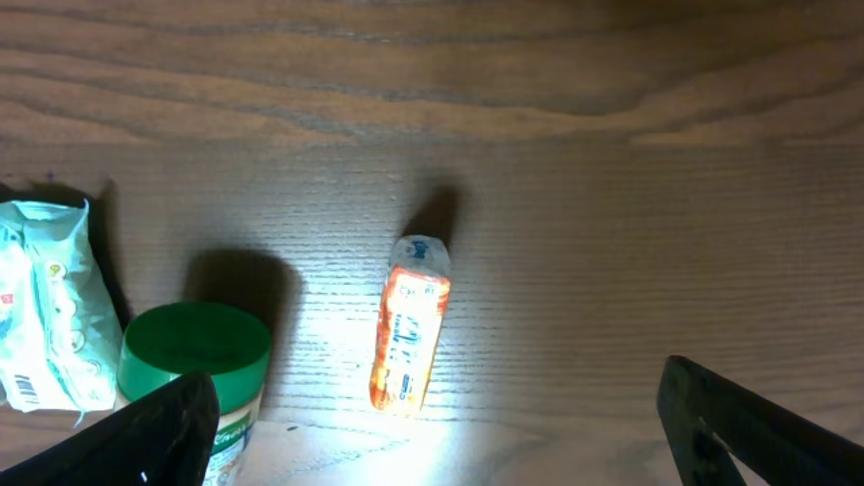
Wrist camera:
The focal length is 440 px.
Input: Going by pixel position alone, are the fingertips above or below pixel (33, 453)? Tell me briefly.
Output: In the picture, the fingertips are above pixel (33, 453).
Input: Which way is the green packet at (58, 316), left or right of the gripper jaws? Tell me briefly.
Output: Left, that's it.
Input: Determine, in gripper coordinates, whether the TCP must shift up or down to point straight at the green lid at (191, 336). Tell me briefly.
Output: It's down.
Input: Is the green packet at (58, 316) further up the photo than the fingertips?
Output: Yes.
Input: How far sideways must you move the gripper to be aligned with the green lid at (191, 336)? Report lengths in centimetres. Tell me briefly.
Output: Probably 11.4 cm left.
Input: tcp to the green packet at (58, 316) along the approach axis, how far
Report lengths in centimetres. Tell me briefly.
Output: I'd say 11.0 cm.
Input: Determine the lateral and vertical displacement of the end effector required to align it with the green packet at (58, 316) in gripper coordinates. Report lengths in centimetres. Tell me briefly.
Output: Move 18.6 cm left and 5.4 cm down.
